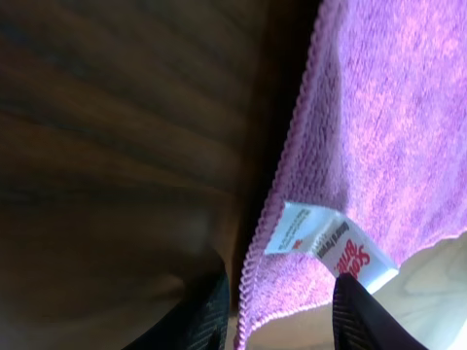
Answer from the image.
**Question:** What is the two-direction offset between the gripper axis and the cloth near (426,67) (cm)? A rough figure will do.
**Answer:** right by 6 cm, up by 6 cm

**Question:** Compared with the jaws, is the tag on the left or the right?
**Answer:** right

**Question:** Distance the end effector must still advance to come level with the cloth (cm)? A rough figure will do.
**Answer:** 6 cm

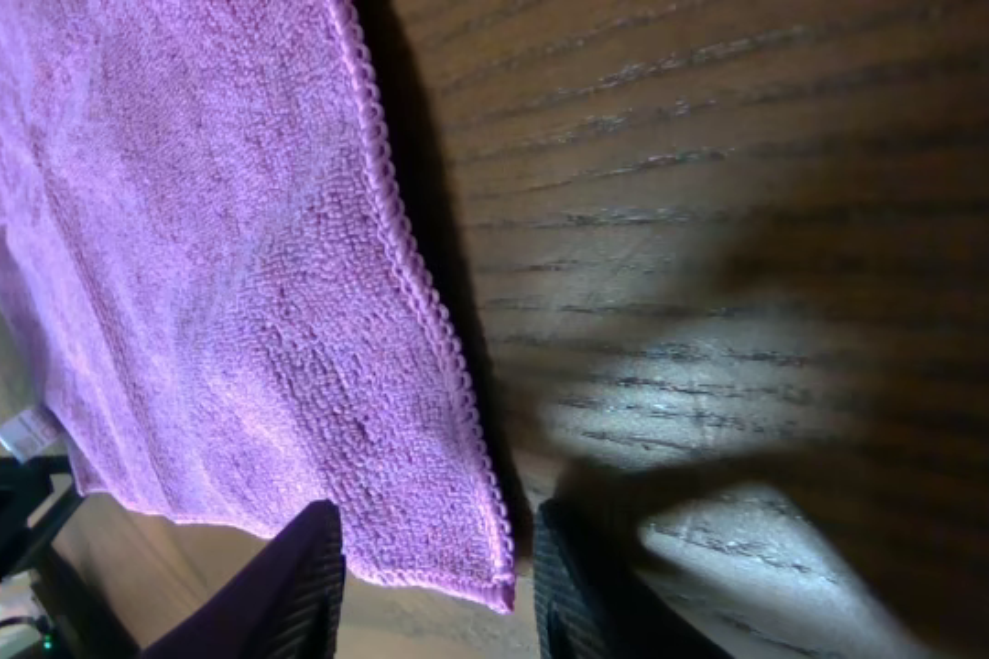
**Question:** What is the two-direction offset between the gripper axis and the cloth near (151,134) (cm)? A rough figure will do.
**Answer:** left by 7 cm, up by 5 cm

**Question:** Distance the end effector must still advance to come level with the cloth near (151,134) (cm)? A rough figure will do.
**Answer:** 8 cm

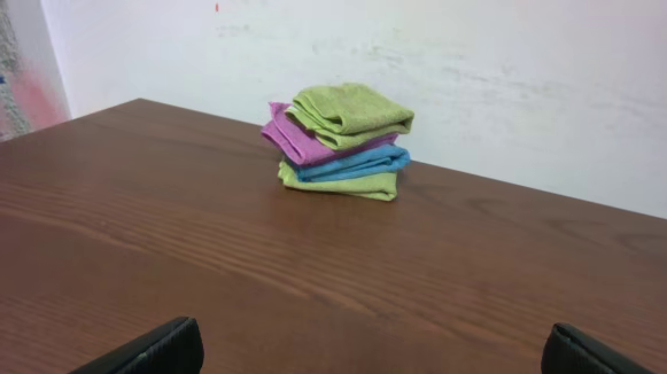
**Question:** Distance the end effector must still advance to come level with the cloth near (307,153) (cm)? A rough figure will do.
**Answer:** 35 cm

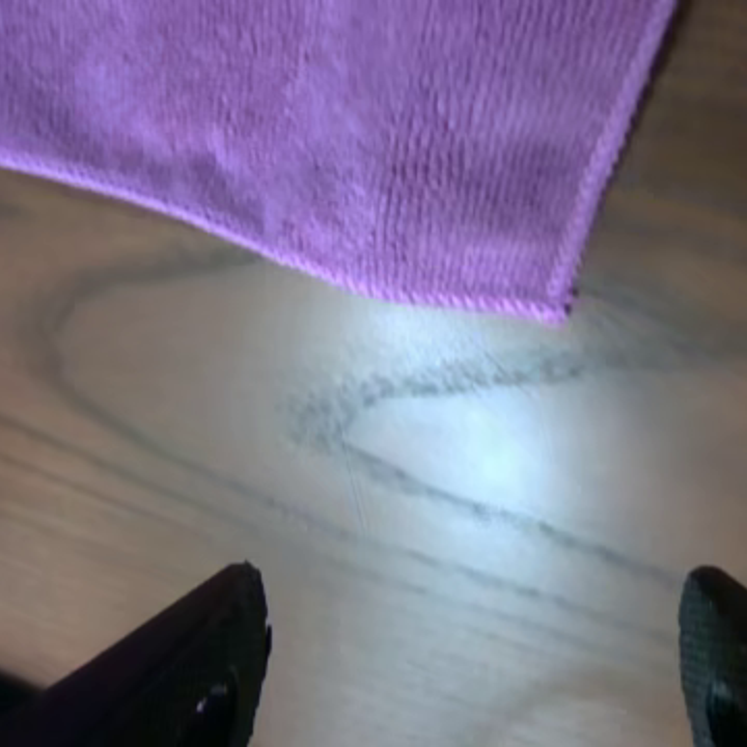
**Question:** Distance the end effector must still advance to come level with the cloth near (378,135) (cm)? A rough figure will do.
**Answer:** 8 cm

